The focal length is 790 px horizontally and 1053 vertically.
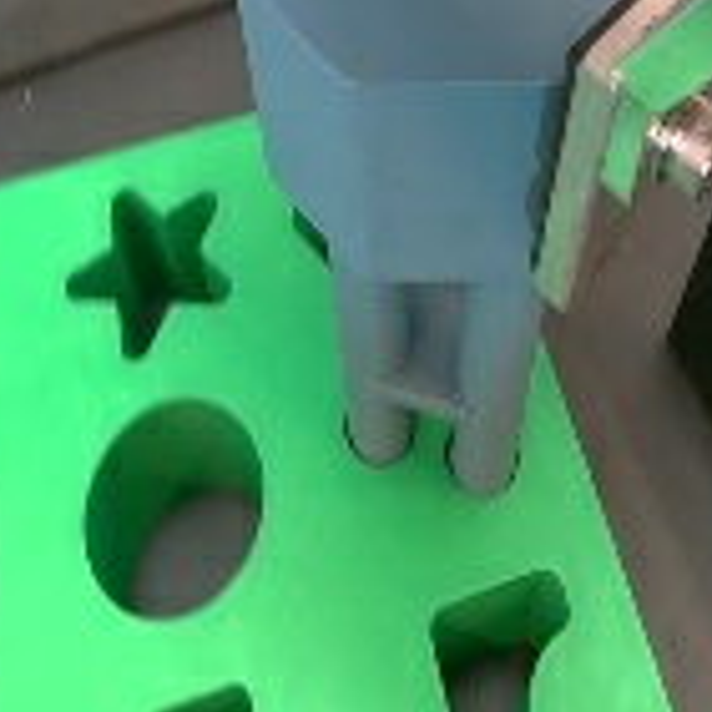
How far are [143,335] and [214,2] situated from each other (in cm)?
15.0

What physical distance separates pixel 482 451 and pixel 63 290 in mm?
150

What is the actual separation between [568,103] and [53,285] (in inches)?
8.02

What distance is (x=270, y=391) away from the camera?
0.825ft

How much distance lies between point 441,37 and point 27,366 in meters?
0.183

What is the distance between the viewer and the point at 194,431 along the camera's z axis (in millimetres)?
266

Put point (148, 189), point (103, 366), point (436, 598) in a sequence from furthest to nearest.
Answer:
point (148, 189)
point (103, 366)
point (436, 598)

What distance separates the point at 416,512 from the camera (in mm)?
233

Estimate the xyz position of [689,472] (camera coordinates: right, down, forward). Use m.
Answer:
(0.122, 0.032, 0.287)

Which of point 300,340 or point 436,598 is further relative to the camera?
point 300,340

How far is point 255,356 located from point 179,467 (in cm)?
4.6

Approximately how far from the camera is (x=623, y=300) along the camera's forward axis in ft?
1.045

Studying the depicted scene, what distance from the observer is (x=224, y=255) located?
27.4cm

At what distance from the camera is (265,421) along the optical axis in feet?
0.811

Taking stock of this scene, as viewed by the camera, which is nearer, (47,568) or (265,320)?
(47,568)

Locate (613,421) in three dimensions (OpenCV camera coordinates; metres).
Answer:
(0.097, 0.018, 0.297)

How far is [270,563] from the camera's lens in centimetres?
22.9

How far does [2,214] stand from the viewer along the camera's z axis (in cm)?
28.6

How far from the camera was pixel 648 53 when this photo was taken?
0.105 m

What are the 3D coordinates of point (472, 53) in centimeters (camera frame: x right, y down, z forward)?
(1.9, -3.7, 12.7)

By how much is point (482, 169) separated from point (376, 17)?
0.027 metres

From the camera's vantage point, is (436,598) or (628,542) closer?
(436,598)

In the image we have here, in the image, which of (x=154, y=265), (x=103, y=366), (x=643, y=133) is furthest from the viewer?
(x=154, y=265)
